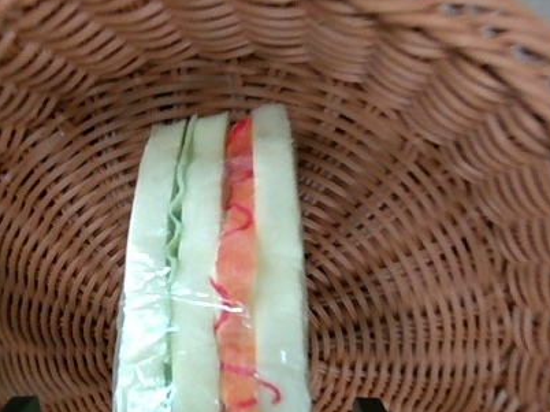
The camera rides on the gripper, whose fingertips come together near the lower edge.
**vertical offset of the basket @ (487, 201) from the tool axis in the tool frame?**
Up 6.0cm.

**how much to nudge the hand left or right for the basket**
Right 9.7cm.

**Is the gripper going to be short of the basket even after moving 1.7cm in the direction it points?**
Yes.

